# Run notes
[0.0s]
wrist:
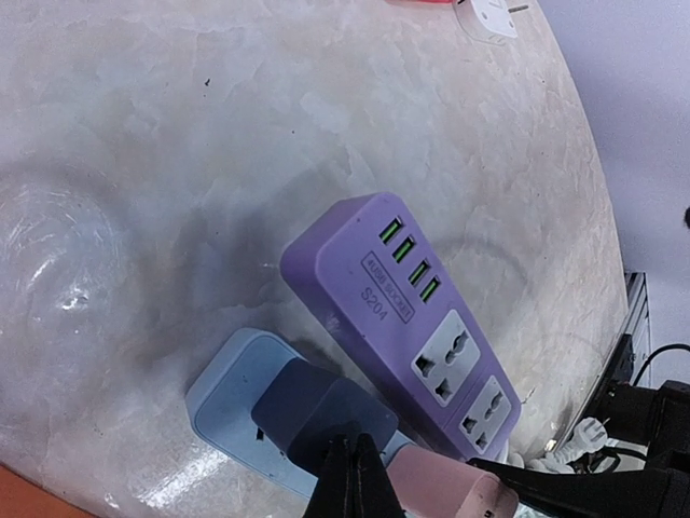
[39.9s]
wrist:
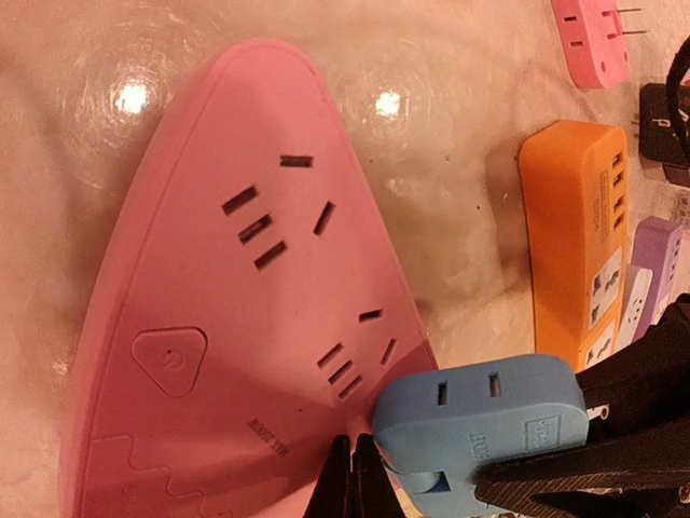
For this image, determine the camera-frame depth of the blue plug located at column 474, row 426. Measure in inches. Approx. 3.1in
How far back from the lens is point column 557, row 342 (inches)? Approx. 6.9in
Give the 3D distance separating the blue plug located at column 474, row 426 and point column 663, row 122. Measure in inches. Approx. 10.0in
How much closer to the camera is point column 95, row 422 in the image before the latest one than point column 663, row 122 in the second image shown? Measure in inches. 2.9in
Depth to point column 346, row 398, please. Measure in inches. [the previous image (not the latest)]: Approx. 3.9in
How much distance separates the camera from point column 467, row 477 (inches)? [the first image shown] Approx. 4.5in
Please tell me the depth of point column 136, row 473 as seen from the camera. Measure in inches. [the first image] Approx. 4.7in
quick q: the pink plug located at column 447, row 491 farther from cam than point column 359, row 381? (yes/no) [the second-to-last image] No
